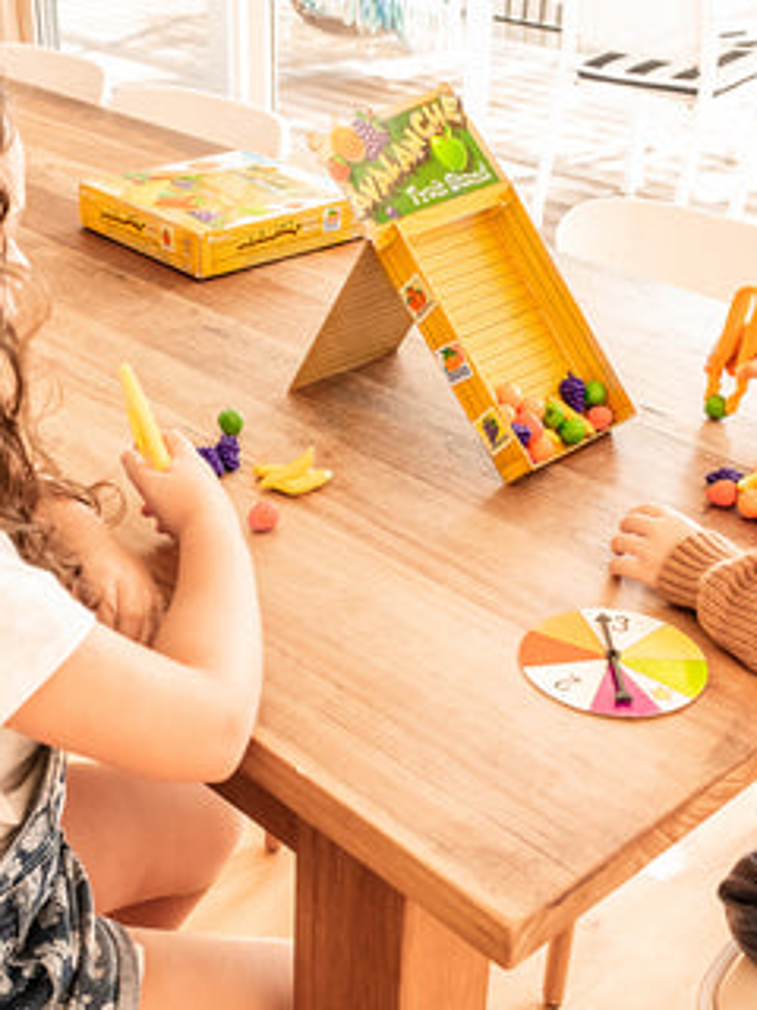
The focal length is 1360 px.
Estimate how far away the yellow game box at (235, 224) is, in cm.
165.9
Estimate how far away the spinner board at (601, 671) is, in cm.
90.8
